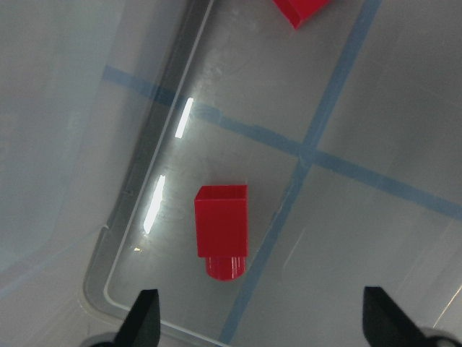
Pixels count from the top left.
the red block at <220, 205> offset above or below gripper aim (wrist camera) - up 0.036 metres
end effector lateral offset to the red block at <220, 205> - left 0.020 metres
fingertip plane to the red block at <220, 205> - 0.036 metres
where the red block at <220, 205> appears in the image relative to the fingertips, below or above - above
